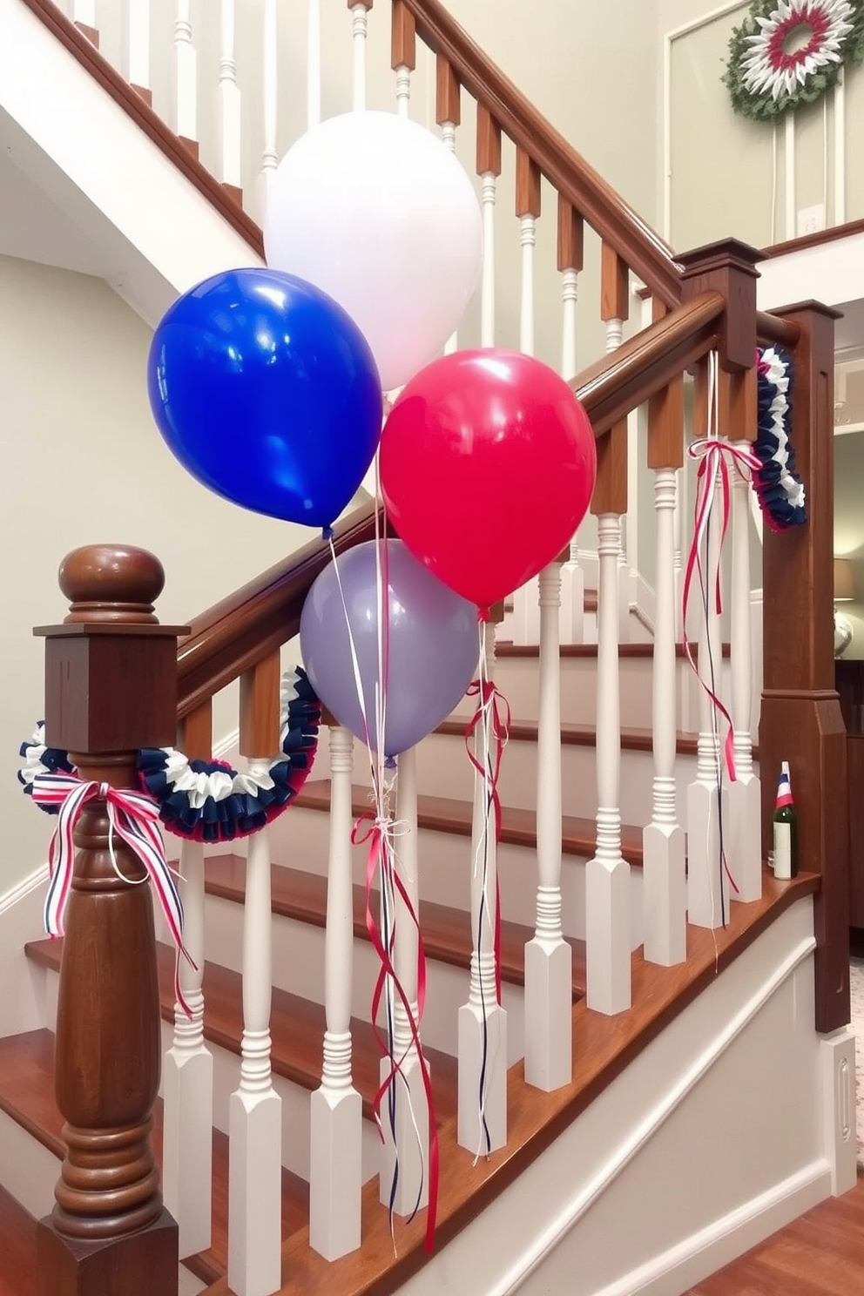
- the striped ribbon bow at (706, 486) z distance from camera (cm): 220.0
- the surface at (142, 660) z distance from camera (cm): 157.6
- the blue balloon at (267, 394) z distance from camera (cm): 152.2
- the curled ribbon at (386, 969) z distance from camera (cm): 173.7
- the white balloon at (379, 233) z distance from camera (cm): 170.3
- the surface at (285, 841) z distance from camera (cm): 288.8
